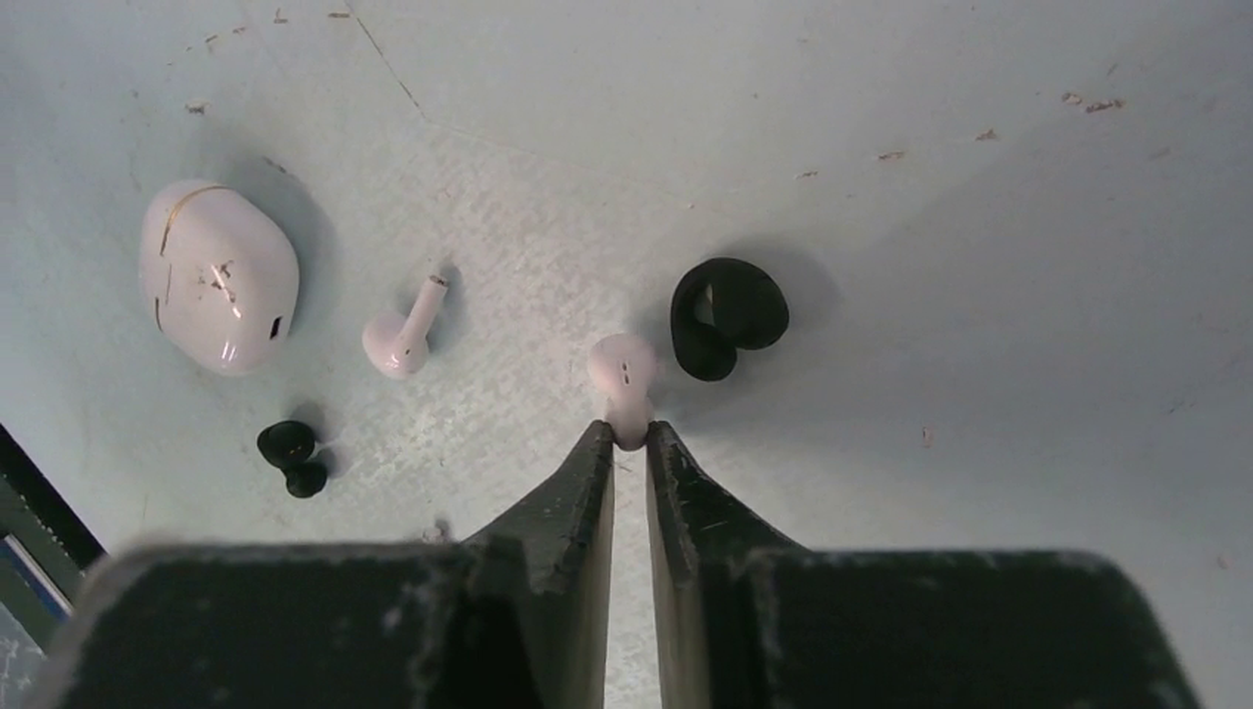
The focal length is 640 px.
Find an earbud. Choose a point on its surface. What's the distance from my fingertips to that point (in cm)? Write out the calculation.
Where the fingertips would meet: pixel (628, 432), depth ≈ 14.9 cm
Earbud: pixel (624, 368), depth ≈ 14.0 cm
Forward = object depth − fingertip depth = 14.0 − 14.9 = -0.9 cm
Right of the fingertips ≈ -0.1 cm
Down from the fingertips ≈ -1.5 cm
Straight-line distance = √(forward² + right² + down²) = √((-0.9)² + (-0.1)² + (-1.5)²) = 1.8 cm
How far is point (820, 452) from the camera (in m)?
0.142
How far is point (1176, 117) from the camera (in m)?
0.098
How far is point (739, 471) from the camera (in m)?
0.152
